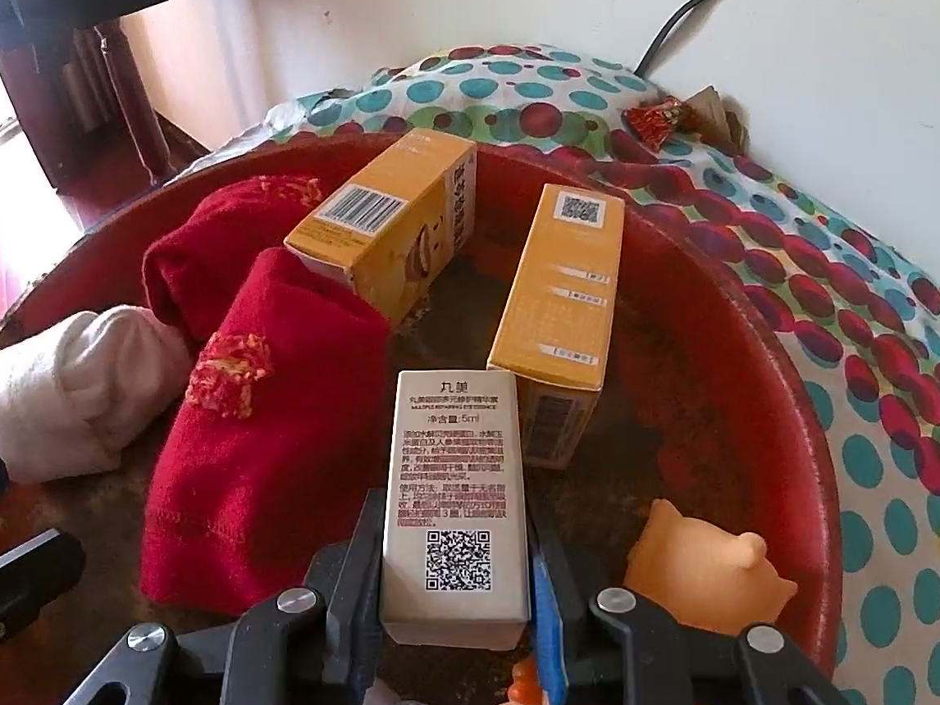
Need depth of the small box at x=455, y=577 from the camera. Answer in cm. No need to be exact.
9
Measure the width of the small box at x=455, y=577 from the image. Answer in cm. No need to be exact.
3
